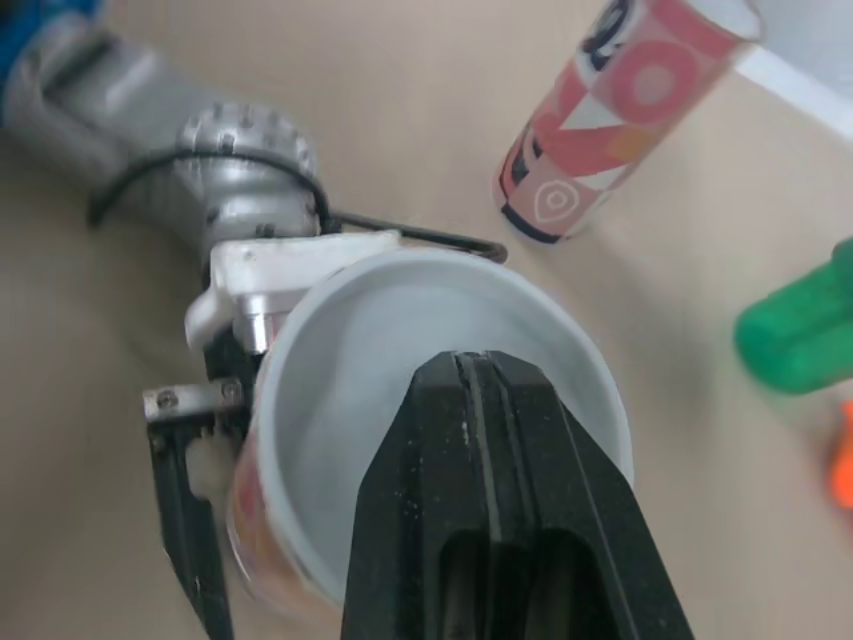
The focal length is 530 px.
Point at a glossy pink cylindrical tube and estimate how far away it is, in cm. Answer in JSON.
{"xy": [653, 56], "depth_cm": 23.7}
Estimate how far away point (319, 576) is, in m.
0.078
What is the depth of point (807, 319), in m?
0.325
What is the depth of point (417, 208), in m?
0.312
